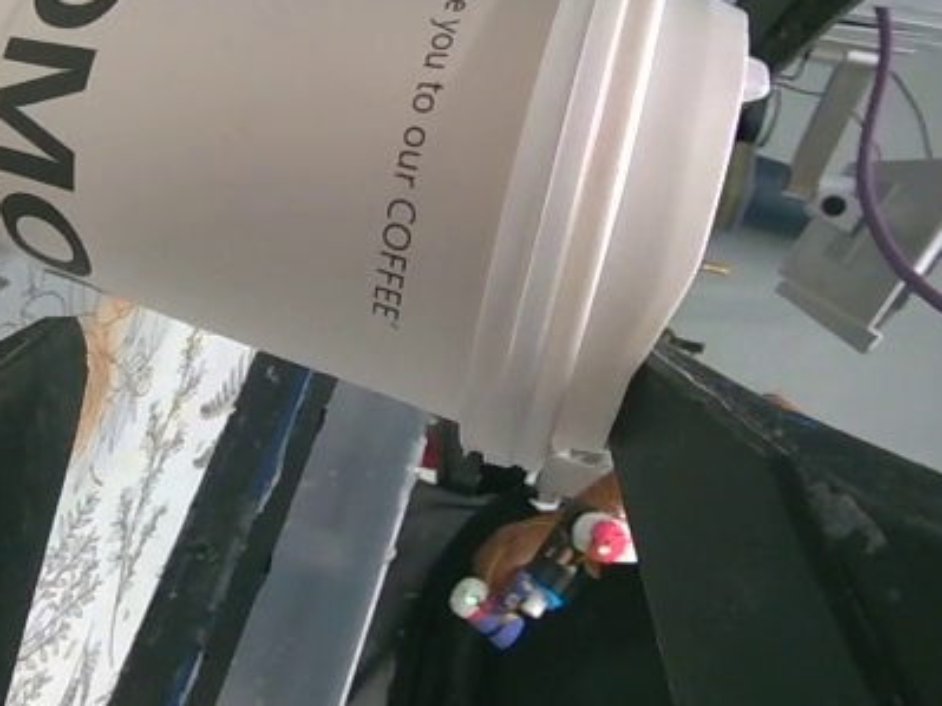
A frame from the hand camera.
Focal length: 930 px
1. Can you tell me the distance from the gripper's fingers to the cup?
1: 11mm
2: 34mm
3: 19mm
2
